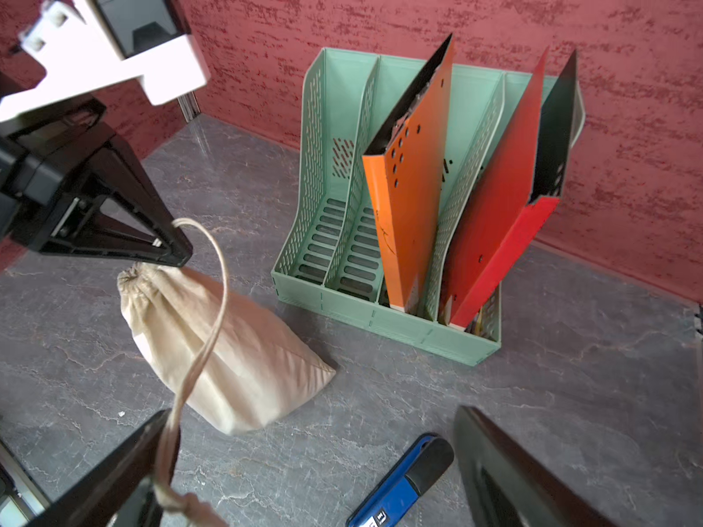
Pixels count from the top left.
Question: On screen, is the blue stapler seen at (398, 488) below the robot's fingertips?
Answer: Yes.

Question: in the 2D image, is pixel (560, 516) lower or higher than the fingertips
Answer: Pixel (560, 516) is lower in the 2D image.

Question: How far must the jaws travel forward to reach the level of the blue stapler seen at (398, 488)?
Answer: 13.2 cm from the fingertips.

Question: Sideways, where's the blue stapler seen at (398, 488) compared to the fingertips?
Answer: Something like 9.8 cm right.

